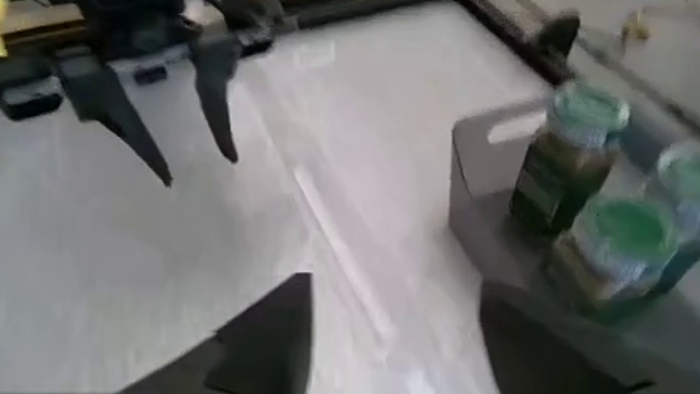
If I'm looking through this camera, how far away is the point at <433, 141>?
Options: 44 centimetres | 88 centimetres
44 centimetres
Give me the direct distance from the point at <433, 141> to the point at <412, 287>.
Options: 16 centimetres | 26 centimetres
16 centimetres
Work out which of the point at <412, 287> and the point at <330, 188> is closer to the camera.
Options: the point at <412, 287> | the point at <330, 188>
the point at <412, 287>
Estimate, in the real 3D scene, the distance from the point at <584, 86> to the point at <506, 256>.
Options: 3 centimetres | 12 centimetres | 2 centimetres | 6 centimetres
12 centimetres
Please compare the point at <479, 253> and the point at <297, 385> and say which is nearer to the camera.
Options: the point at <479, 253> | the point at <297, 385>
the point at <297, 385>
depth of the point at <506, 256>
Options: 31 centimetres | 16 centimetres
31 centimetres
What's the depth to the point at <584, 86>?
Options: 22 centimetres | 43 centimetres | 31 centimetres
31 centimetres
